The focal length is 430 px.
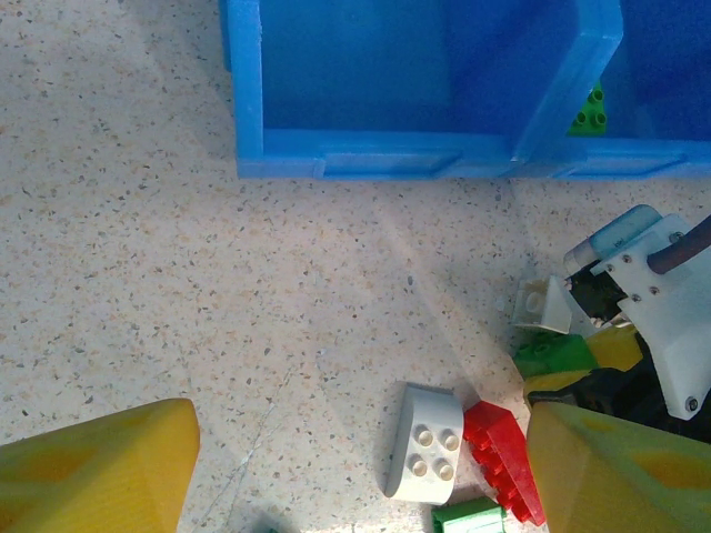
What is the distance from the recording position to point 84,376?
0.22 metres

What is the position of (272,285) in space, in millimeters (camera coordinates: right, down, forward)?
(-47, 11, 247)

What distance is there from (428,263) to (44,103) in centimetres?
23.2

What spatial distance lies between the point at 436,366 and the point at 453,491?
7.5 cm

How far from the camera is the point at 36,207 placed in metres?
0.22

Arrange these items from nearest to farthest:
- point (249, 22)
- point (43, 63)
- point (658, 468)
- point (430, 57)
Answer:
1. point (658, 468)
2. point (249, 22)
3. point (43, 63)
4. point (430, 57)

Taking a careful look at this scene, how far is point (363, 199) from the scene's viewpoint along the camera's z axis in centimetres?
26.6

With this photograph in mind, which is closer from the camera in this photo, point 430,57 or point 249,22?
point 249,22

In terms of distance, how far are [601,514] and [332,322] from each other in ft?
0.64

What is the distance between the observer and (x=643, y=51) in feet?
1.03

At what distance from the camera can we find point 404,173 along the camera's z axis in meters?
0.25

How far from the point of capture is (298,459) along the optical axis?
9.46 inches

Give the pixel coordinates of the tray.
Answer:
(590, 108)

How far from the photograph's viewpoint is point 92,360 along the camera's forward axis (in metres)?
0.22

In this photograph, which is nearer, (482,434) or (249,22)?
(249,22)

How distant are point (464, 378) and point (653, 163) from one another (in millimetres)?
179

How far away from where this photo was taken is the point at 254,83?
16.9 cm

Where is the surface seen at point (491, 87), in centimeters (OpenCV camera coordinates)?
(7.6, -10.0, 24.1)
